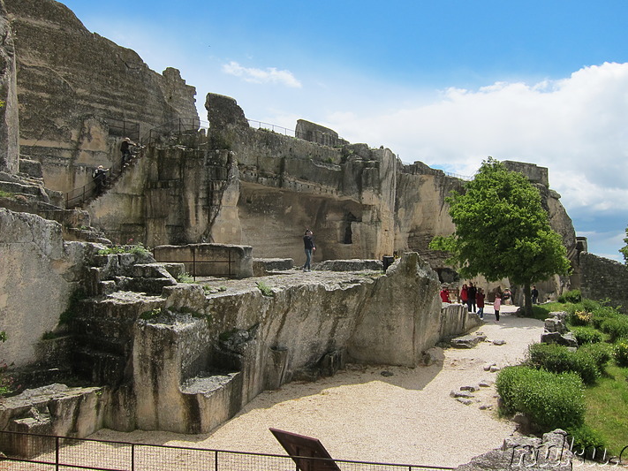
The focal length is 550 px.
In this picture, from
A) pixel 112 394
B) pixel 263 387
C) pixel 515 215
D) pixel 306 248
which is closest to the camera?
pixel 112 394

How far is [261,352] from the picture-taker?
33.5ft

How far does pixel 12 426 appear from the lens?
23.8 feet

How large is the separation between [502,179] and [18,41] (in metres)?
19.1

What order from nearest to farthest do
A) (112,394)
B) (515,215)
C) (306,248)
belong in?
(112,394) → (306,248) → (515,215)

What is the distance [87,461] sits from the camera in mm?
7153

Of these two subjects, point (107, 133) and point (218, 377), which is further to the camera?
point (107, 133)

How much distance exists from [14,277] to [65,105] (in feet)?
47.1

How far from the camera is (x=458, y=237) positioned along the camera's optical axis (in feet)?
72.9

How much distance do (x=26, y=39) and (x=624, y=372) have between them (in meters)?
22.3

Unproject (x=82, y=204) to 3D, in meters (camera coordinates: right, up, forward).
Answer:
(-6.92, 0.93, 16.62)

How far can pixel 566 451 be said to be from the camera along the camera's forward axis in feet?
24.2

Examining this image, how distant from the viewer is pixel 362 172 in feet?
77.3

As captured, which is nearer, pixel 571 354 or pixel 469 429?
pixel 469 429

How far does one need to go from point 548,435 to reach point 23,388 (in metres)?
7.67

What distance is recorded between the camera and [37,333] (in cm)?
870

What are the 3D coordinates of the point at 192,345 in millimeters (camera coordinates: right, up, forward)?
(-1888, -1709, 8659)

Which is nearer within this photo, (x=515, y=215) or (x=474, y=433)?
(x=474, y=433)

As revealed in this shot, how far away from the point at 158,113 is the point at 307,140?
22.5 feet

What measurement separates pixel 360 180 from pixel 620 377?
13543 mm

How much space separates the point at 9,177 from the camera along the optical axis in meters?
13.0

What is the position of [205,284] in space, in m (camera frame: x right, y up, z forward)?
(-1.99, -0.91, 10.19)

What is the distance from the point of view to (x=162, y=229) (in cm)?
1784
